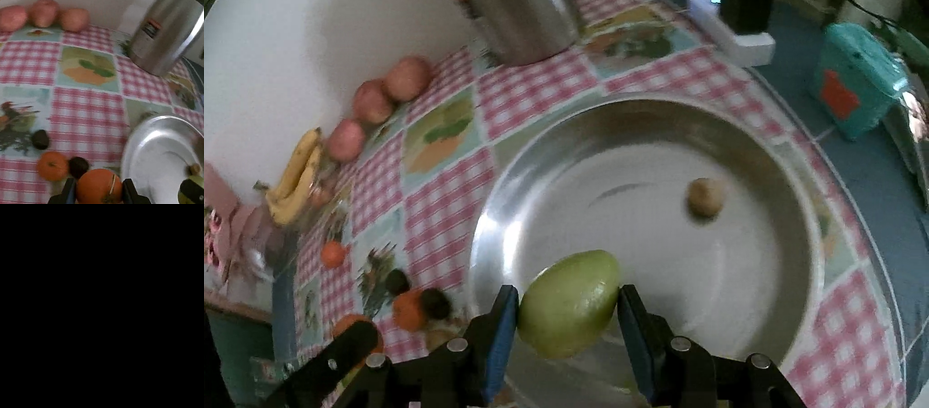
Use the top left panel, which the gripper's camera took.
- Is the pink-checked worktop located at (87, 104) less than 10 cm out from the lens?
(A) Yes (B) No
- (B) No
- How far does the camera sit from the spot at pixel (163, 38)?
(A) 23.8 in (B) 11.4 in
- (B) 11.4 in
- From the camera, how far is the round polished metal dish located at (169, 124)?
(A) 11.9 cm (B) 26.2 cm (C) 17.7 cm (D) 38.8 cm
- (B) 26.2 cm
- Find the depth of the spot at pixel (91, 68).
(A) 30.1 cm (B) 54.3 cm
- (A) 30.1 cm
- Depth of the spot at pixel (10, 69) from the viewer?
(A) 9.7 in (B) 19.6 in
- (A) 9.7 in
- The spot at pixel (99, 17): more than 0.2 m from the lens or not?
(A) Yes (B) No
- (A) Yes
